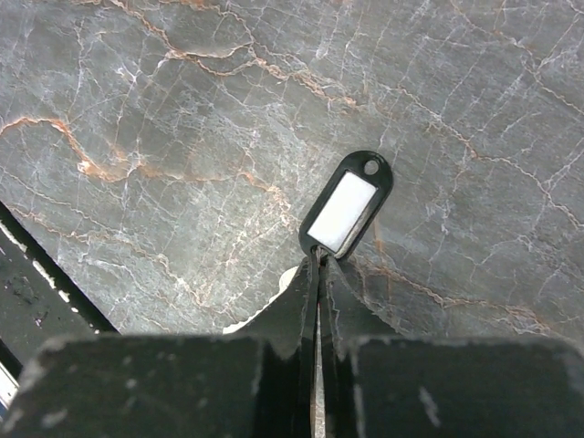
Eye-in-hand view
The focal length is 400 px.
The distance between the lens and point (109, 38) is 19 cm.
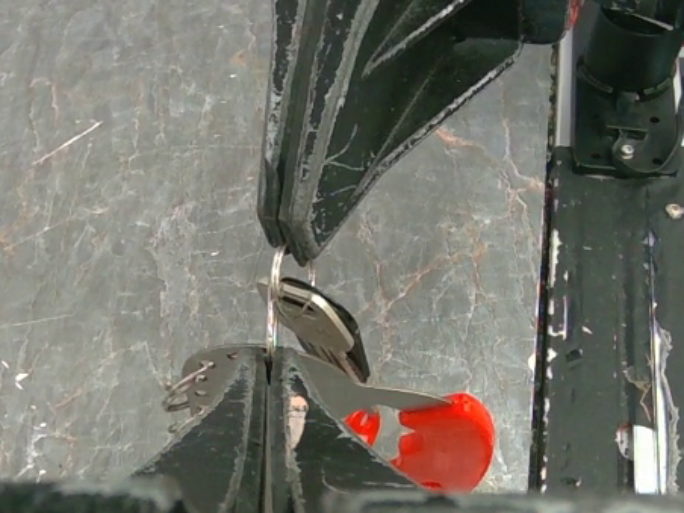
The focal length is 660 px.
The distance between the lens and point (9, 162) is 54 cm.
